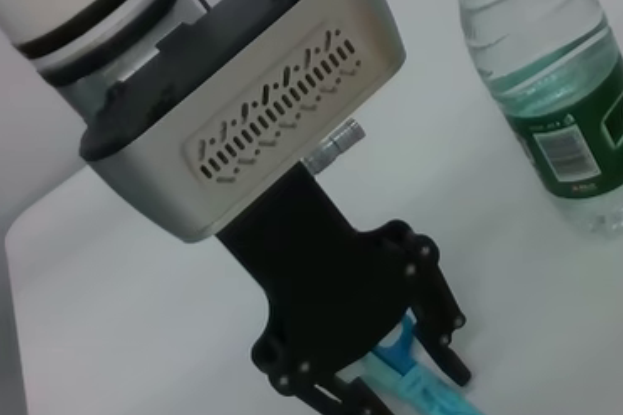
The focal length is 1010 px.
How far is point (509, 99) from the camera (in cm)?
44.6
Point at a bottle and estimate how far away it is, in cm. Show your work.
Location: (541, 44)
Edges: (483, 83), (606, 21)
Size in pixels = sqrt((606 - 483)^2 + (83 - 21)^2) = 138 px
Real size: about 5.8 cm
Distance from the camera = focal length * real size / size in pixels = 1010 * 5.8 / 138 = 42.4 cm
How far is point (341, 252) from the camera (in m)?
0.387
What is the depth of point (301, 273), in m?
0.382
